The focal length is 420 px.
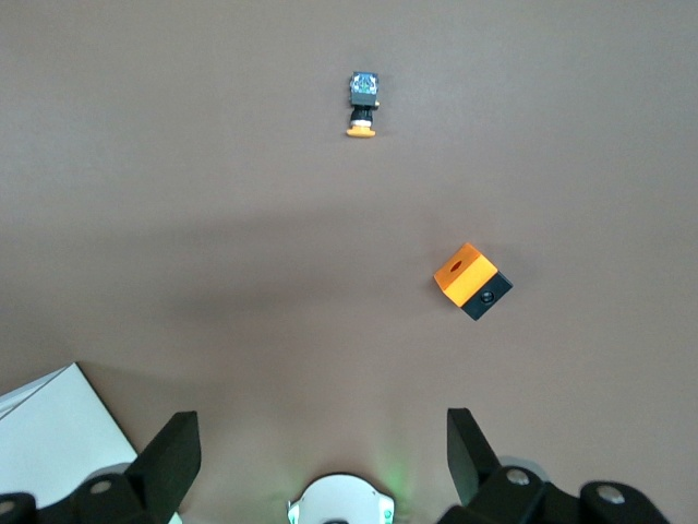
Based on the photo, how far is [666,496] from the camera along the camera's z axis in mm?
747

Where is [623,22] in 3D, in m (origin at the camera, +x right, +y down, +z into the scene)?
(0.351, -0.311, 0.540)

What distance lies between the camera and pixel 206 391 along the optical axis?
2.277 ft

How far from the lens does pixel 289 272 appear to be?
0.636m

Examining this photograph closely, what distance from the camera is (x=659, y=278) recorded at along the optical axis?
2.085ft

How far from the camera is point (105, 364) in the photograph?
2.231 feet

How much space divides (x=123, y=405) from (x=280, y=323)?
0.310 meters

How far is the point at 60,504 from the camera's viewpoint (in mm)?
108

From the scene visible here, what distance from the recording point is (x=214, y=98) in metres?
0.570

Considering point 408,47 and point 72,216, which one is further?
point 72,216

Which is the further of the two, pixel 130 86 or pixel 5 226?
pixel 5 226

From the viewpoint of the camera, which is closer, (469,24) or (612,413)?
(469,24)

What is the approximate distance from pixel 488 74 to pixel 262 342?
1.665 feet

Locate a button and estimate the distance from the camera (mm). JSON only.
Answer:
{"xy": [361, 105], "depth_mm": 550}

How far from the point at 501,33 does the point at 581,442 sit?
66.1cm

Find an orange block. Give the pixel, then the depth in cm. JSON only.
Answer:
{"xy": [471, 281], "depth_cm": 56.4}

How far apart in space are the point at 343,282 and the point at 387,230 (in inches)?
4.04

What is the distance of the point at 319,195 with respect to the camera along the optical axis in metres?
0.605

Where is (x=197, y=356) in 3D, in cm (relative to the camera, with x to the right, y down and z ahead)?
(-24.7, 14.9, 67.6)
